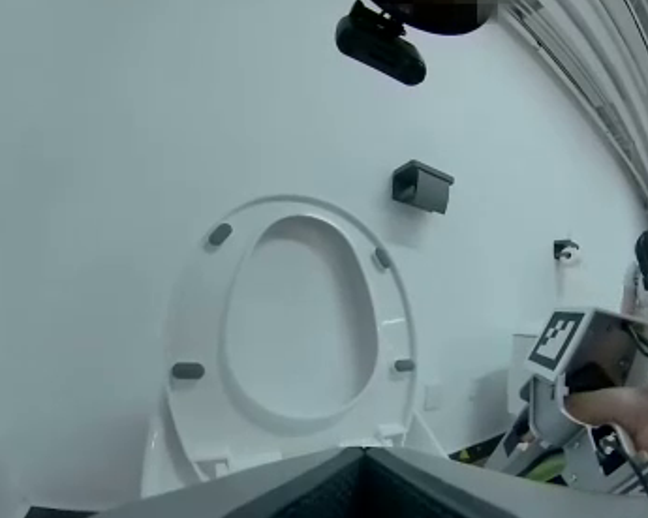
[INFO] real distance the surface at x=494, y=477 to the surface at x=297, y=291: 38.8cm
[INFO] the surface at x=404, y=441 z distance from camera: 38.8cm
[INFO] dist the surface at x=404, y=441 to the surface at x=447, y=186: 73.5cm
